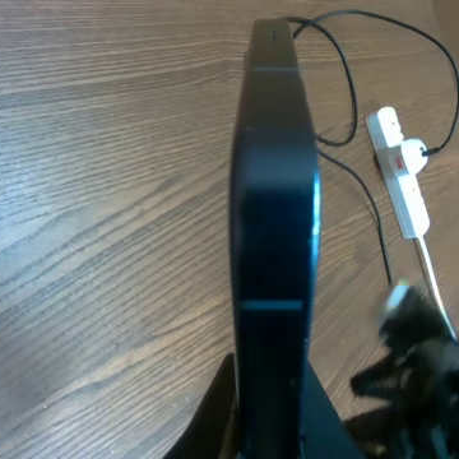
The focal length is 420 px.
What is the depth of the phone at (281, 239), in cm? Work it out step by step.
Real size ~ 1.1 cm
Edge pixels: (230, 239), (319, 239)
Size in the image = 319 - 230 = 89 px
Depth = focal length * real size / size in the image = 420 * 1.1 / 89 = 5.2 cm
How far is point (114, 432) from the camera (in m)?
0.318
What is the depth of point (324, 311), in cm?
50.9
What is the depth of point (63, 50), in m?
0.329
